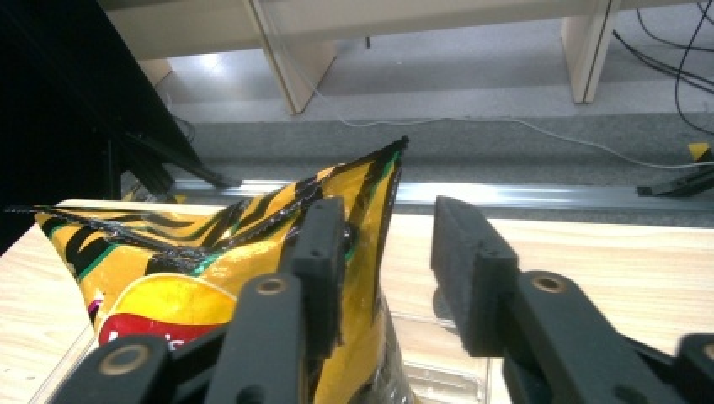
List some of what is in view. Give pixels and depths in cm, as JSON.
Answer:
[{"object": "chip bag", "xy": [209, 271], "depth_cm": 11.6}]

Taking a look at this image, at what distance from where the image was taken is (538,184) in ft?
3.76

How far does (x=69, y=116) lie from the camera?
3.866ft

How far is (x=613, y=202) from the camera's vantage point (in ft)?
3.38

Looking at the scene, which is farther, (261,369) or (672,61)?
(672,61)

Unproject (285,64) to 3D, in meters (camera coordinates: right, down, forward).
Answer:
(-0.294, -0.569, 1.510)

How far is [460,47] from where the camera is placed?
1741 mm

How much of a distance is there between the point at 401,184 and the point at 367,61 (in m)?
0.88

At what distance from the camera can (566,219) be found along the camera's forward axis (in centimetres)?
105.4

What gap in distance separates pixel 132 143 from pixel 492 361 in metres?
1.42

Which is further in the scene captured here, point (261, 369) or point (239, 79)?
point (239, 79)

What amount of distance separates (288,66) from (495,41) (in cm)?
97.2

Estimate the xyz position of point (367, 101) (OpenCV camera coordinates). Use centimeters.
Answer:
(4.9, -44.4, 161.4)

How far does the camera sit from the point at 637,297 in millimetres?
254

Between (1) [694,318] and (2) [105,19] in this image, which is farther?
(2) [105,19]

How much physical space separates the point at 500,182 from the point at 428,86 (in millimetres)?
618

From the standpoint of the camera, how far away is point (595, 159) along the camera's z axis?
1.16m

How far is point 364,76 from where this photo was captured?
69.19 inches
